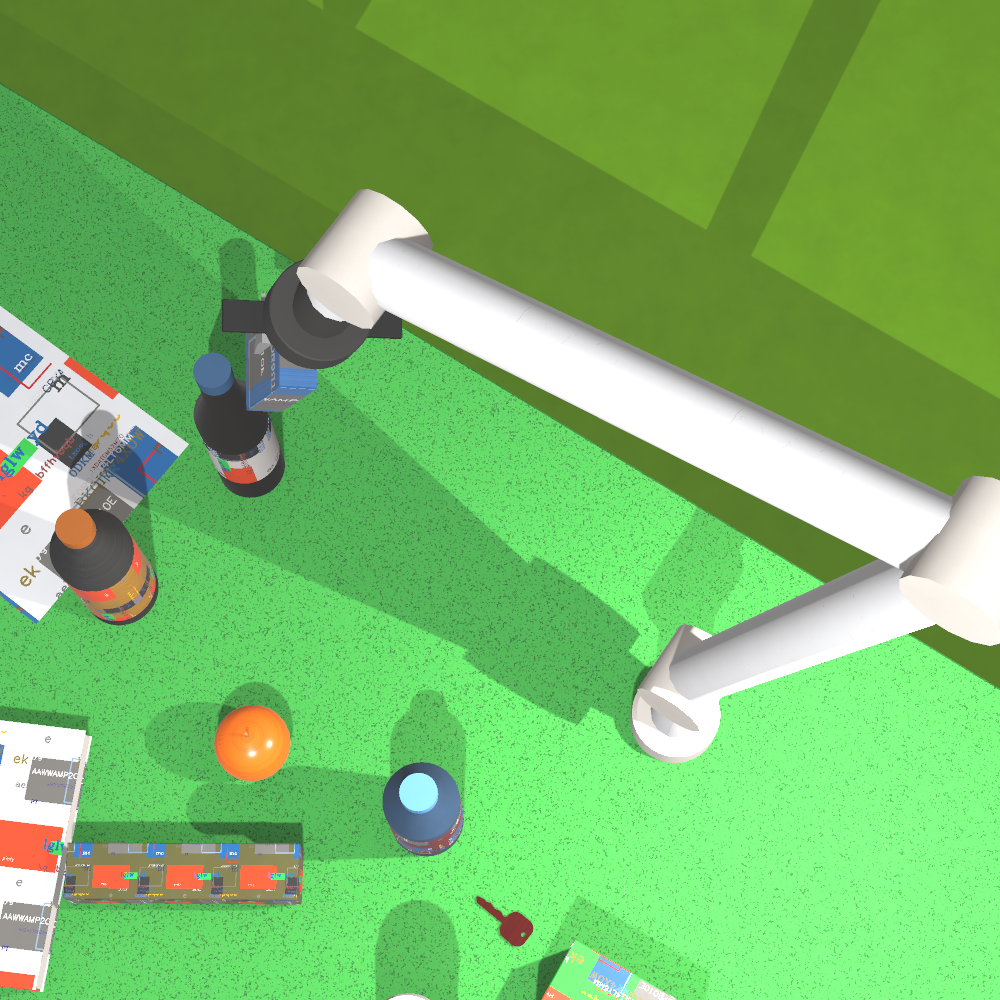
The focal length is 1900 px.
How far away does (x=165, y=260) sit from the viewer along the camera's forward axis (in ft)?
5.843

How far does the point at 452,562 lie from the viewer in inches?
66.37

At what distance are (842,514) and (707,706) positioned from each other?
527mm

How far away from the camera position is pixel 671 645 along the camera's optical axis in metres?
1.474

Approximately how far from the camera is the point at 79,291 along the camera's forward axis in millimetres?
1772

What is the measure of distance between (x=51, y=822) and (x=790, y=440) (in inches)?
34.05

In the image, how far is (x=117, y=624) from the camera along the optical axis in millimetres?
1669

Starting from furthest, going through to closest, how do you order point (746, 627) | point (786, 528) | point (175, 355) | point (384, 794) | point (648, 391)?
point (786, 528), point (175, 355), point (384, 794), point (746, 627), point (648, 391)

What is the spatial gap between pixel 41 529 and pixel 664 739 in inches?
23.04

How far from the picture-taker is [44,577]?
1.686 m

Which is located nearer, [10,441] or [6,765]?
[6,765]

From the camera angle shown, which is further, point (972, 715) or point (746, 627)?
point (972, 715)

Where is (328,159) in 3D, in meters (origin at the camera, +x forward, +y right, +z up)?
(2.874, -0.260, 0.516)

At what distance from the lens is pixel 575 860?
160.3cm

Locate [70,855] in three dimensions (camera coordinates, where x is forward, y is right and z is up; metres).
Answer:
(1.572, -0.356, -0.295)

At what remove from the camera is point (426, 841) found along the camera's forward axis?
152.2 centimetres

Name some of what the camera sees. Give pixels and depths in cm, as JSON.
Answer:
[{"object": "box", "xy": [184, 873], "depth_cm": 156.7}, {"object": "bottle", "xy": [423, 808], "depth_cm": 147.7}]

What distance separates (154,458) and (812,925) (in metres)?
0.708
